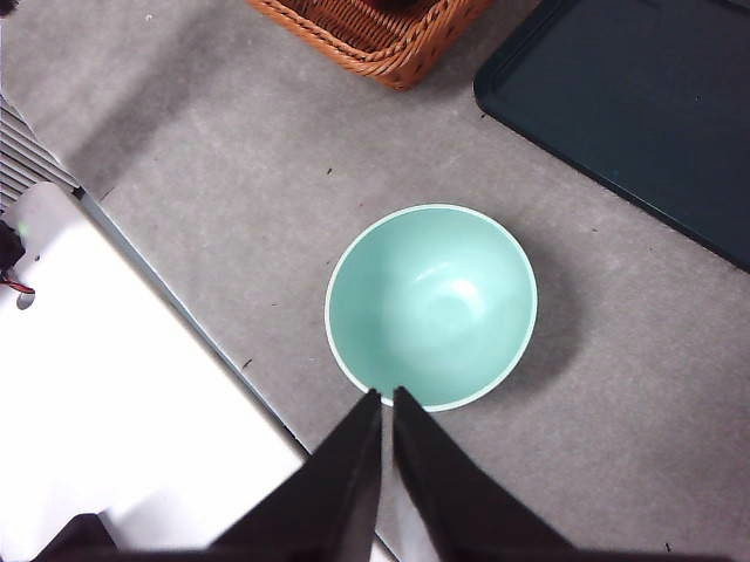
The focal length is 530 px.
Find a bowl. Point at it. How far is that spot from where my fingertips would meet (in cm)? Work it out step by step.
Where the fingertips would meet: at (388, 406), depth ≈ 12.3 cm
Bowl: at (433, 305), depth ≈ 34.1 cm
Forward = object depth - fingertip depth = 34.1 - 12.3 = 21.8 cm
Right of the fingertips ≈ 3.0 cm
Down from the fingertips ≈ -1.3 cm
Total distance = sqrt(forward^2 + right^2 + down^2) = sqrt(21.8^2 + 3.0^2 + (-1.3)^2) = 22.0 cm
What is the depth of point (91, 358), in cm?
40.7
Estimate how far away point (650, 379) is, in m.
0.297
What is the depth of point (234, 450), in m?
0.350
